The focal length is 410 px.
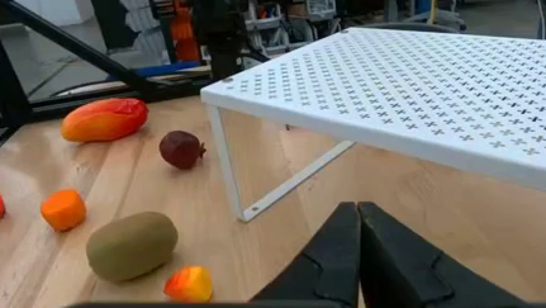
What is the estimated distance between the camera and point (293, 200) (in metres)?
0.420

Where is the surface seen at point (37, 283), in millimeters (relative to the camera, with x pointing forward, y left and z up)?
(373, 201, -111)

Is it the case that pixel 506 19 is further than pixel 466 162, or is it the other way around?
pixel 506 19

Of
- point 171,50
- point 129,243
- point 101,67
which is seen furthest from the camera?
point 171,50

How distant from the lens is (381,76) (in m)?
0.305

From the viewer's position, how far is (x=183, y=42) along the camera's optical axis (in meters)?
2.708

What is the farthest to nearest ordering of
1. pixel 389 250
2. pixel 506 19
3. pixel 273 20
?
pixel 506 19 → pixel 273 20 → pixel 389 250

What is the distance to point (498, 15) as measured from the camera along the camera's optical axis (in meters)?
3.677

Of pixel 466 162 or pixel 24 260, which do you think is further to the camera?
pixel 24 260

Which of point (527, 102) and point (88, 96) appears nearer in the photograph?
point (527, 102)

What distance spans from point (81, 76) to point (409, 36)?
3746mm

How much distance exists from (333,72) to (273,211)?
6.10 inches

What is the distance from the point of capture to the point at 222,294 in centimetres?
32.4

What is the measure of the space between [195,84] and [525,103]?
600mm

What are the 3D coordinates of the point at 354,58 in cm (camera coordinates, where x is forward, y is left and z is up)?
(35.5, -7.2, 8.3)

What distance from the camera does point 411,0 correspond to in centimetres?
268.0

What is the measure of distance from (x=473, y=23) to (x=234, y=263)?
389.1 centimetres

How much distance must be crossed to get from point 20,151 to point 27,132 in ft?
0.264

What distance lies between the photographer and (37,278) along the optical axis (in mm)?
378

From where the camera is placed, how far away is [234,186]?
1.256 feet

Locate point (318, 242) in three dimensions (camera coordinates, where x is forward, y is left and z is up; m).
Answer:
(0.079, -0.009, -0.017)

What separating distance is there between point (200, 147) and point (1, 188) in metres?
0.254

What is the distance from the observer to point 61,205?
430 mm
